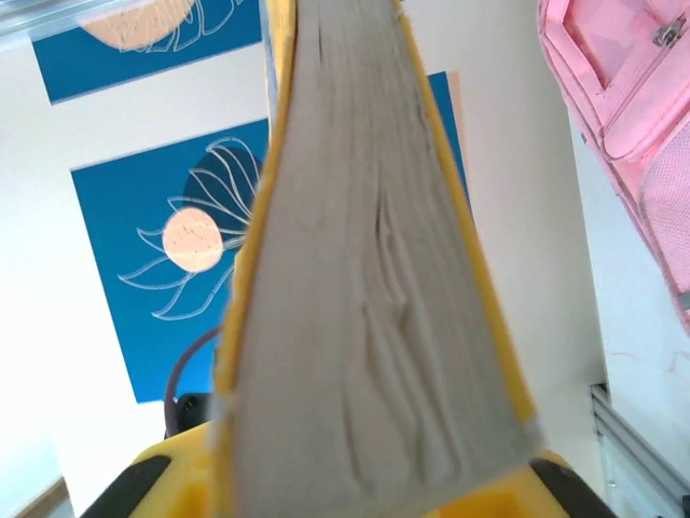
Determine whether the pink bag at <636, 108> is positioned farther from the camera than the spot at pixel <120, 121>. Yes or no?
No
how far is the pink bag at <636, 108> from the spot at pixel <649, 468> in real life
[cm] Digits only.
44.2
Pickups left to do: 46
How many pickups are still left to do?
There are 46 pickups left to do.
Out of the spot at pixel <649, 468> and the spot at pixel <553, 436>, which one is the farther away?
spot at pixel <553, 436>
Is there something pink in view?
Yes, part of a pink bag is visible at the upper right.
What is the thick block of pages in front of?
A blue picture with white line-drawn petals
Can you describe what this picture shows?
A thick book with yellow covers and greyish page edges is seen up close between yellow and black gripper parts, with blue artwork behind it and part of a pink bag at the upper right.
